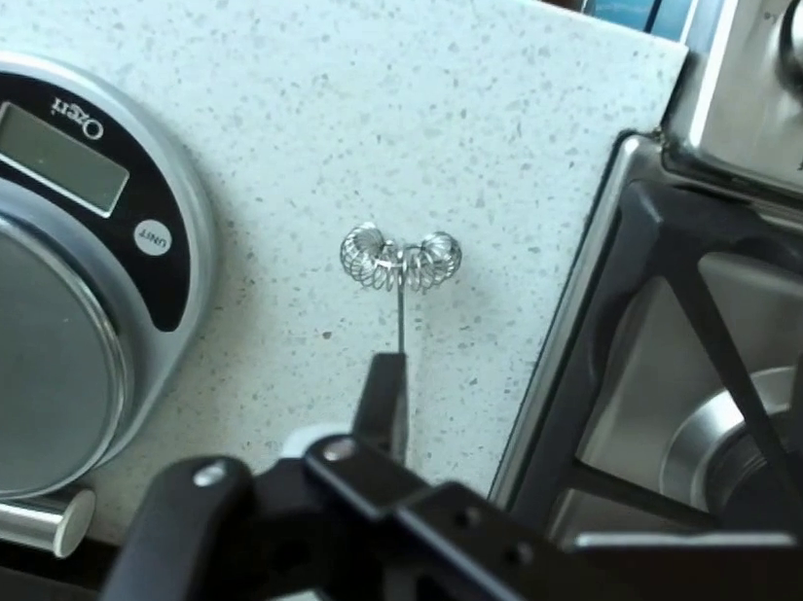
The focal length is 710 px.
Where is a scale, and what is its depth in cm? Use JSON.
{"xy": [24, 243], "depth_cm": 27.8}
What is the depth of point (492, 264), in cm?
31.6
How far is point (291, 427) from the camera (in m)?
0.35
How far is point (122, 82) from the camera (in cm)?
29.1
